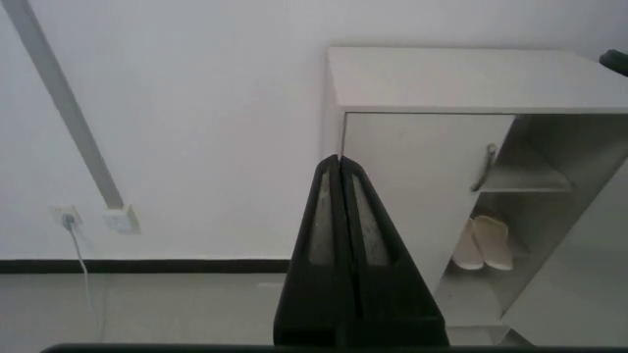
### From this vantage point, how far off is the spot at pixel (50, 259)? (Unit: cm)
94.7 cm

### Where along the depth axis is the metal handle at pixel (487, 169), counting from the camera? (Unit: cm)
45.6 cm

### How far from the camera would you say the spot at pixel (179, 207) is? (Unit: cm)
82.8 cm

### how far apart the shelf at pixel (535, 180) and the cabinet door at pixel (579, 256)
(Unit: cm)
15.3 cm

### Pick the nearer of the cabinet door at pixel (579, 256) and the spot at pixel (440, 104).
The spot at pixel (440, 104)

